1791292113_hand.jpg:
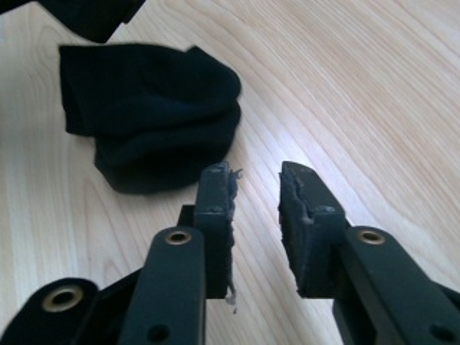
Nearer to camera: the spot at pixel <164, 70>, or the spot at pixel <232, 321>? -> the spot at pixel <232, 321>
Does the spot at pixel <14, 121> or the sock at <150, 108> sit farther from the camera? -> the spot at pixel <14, 121>
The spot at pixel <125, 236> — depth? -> 6.0 inches
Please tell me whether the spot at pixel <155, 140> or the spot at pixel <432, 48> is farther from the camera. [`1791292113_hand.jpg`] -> the spot at pixel <432, 48>
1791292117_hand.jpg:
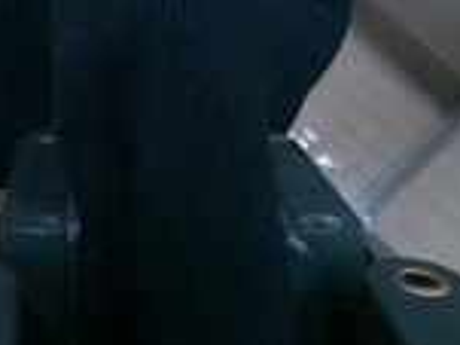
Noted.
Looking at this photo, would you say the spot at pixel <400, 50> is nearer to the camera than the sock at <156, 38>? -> nope
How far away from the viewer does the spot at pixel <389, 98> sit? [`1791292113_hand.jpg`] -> 6.5 inches
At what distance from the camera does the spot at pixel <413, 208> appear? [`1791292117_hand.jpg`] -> 6.8 inches
